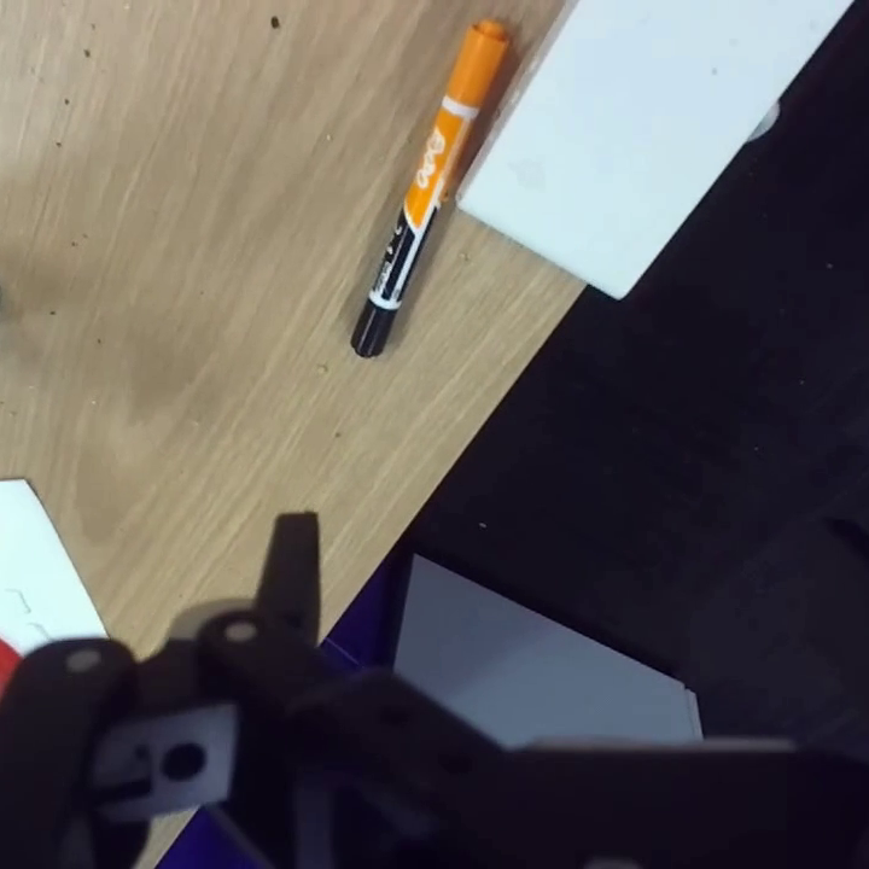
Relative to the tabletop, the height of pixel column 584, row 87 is 63 mm.
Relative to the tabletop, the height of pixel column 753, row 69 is 65 mm.
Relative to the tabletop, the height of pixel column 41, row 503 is 0 mm.
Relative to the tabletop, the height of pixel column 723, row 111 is 65 mm.
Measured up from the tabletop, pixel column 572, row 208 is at 60 mm.
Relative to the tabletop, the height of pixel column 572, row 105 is 63 mm.
